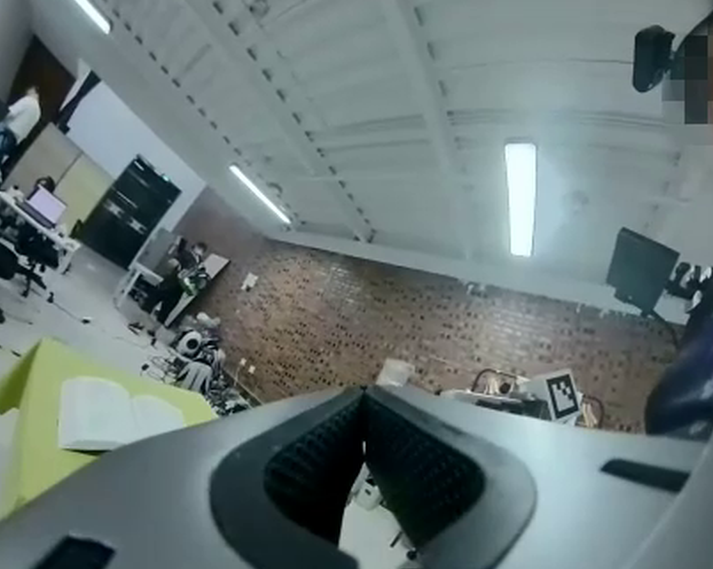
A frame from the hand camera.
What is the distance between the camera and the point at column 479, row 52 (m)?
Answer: 1.16 meters
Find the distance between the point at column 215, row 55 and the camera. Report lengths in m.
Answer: 1.90 meters
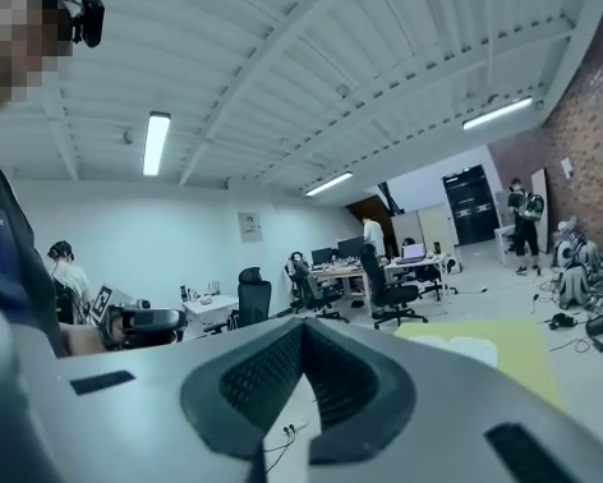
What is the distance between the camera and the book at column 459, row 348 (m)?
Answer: 0.49 meters
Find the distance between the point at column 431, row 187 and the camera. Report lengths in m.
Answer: 6.91 meters
